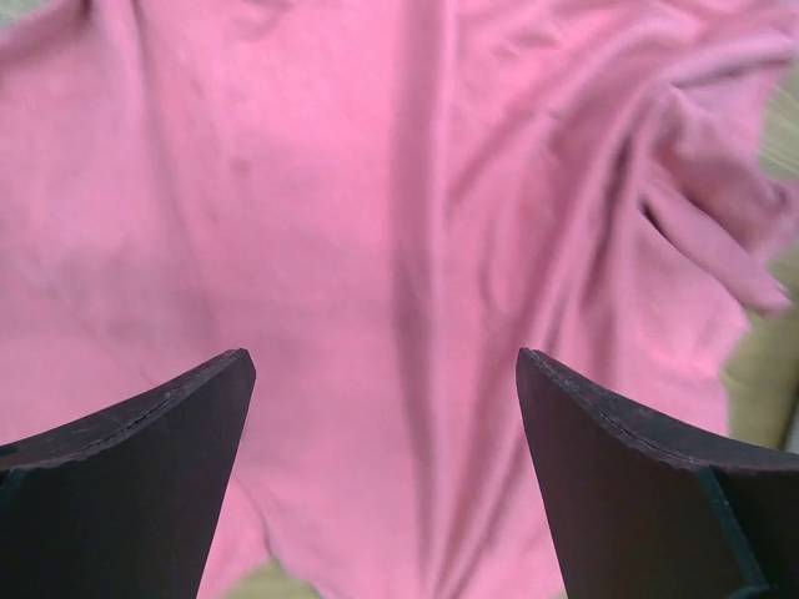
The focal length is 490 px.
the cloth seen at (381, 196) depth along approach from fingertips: 4.2 inches
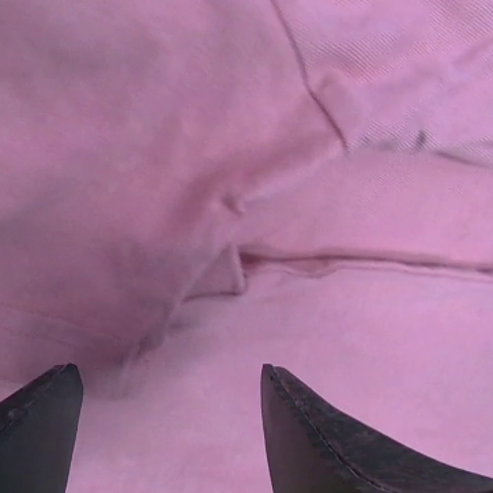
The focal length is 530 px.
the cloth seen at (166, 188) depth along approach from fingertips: 1.7 inches
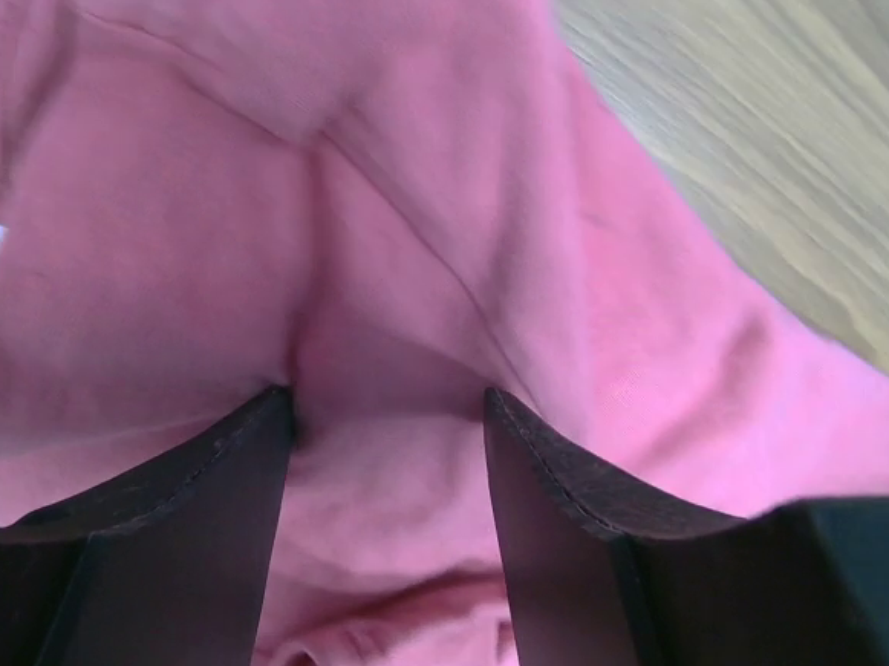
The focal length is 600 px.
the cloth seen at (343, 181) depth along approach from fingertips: 1.0 inches
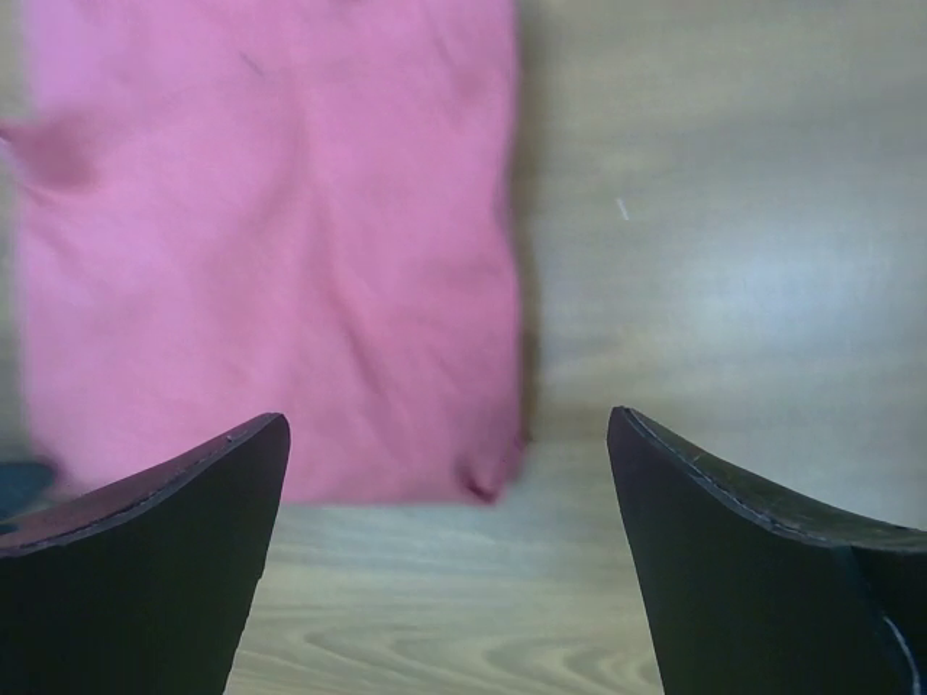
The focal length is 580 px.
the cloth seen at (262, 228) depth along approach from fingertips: 5.5 inches
